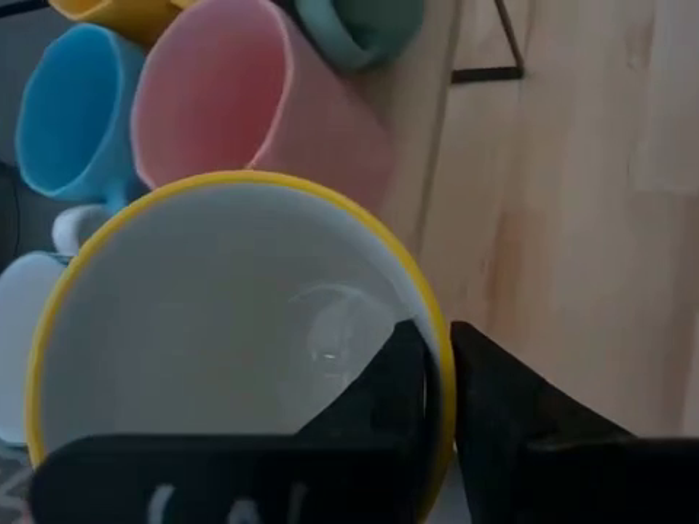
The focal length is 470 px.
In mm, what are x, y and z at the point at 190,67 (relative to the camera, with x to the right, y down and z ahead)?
(-71, -87, 220)

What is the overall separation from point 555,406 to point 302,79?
5.81 inches

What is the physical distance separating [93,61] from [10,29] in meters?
3.323

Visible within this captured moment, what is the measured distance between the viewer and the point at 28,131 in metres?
0.267

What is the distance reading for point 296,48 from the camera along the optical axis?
17.4 centimetres

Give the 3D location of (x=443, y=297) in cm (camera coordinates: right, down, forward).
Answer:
(7.8, 2.9, 38.3)

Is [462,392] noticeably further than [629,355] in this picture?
No

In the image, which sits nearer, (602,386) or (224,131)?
(224,131)

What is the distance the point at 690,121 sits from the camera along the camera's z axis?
304 mm

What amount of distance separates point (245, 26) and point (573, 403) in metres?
0.197

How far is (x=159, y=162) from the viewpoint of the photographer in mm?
209

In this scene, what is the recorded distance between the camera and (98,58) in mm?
254

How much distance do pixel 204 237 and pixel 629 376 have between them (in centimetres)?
30.3

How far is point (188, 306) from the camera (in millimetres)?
134

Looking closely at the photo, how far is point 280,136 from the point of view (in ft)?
0.566

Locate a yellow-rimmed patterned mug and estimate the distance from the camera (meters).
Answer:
(204, 335), 0.140 meters

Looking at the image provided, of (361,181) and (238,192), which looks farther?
(361,181)

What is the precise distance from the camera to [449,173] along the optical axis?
39.5 centimetres
